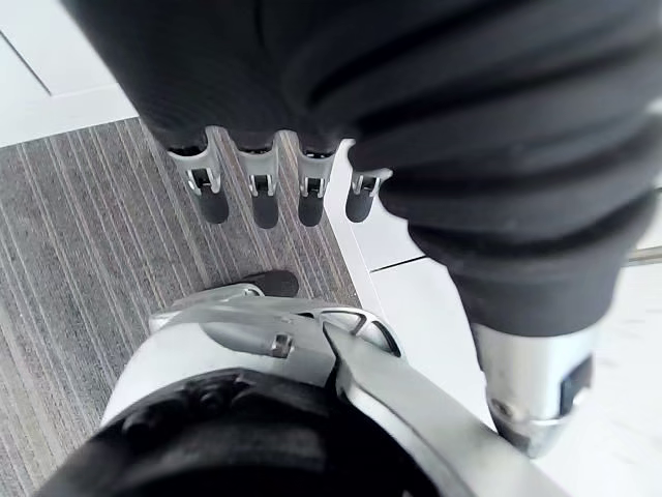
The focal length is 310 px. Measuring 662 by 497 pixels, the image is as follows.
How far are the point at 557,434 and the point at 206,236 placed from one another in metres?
0.568

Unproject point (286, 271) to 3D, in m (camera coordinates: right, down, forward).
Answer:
(-0.102, 0.028, 0.596)

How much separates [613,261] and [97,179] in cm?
66.1

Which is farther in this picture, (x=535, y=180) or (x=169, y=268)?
(x=169, y=268)

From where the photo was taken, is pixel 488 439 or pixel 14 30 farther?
pixel 14 30

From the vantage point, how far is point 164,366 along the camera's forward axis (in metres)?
0.070

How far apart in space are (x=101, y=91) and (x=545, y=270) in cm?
60.9

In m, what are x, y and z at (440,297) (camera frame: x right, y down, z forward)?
(0.131, 0.052, 0.405)

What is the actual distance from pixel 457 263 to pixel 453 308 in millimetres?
343

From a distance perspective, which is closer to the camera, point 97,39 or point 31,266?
point 97,39

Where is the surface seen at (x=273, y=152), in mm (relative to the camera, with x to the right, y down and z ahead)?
(-30, -47, 142)

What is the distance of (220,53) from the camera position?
6.3 centimetres

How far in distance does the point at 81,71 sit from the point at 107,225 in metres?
0.226

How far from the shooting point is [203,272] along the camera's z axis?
55.4 cm

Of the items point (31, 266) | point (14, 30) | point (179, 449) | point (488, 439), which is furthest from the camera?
point (31, 266)

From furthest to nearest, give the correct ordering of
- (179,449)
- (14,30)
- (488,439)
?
(14,30) > (488,439) > (179,449)

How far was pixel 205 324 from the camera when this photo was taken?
0.254 ft

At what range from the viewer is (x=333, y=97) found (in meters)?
0.063

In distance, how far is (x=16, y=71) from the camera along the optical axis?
1.174ft

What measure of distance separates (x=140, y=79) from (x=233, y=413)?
0.075m

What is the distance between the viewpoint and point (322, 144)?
12.9 cm

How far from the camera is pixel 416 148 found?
6.1 centimetres

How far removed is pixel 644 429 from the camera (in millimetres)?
208
